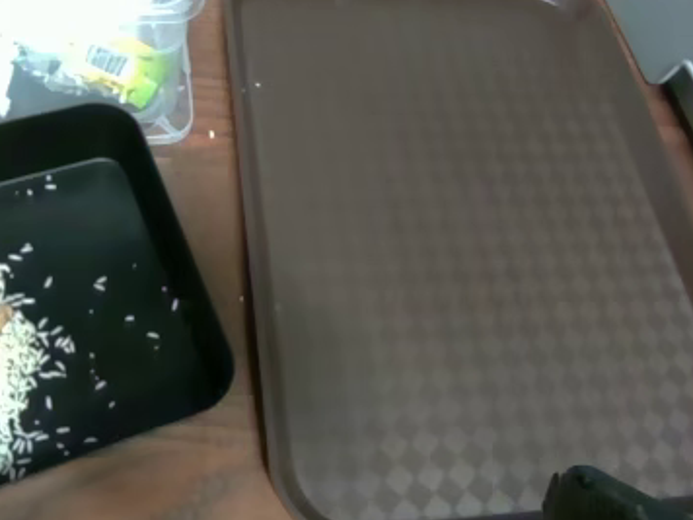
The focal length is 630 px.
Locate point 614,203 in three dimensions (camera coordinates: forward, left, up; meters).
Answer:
(0.461, -0.178, 0.038)

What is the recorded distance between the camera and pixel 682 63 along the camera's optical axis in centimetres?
49.9

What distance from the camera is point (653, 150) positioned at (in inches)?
19.16

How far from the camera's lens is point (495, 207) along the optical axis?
432 millimetres

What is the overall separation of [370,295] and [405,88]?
165 mm

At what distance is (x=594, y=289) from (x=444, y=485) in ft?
0.54

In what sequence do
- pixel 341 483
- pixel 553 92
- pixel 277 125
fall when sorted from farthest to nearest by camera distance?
pixel 553 92, pixel 277 125, pixel 341 483

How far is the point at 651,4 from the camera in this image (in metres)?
0.52

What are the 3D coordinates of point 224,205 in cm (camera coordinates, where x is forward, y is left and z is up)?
(38.1, 7.5, 3.3)

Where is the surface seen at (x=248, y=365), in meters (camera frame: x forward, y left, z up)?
(0.341, 0.054, -0.057)

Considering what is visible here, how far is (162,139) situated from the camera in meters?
0.38

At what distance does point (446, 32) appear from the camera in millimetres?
497

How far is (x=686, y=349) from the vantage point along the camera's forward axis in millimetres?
419

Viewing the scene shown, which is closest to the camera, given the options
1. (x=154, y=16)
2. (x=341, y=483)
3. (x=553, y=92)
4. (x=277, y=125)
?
(x=154, y=16)

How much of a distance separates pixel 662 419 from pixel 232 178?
0.29 meters

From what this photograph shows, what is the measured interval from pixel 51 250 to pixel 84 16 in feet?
0.41

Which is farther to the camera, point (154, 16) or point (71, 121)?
point (71, 121)

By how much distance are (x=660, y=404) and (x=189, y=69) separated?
359 mm

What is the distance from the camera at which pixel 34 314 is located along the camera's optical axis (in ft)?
1.04

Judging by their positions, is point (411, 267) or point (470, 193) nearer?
point (411, 267)

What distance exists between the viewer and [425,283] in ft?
1.28

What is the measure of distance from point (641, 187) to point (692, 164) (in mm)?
54

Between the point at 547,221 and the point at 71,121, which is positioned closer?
the point at 71,121
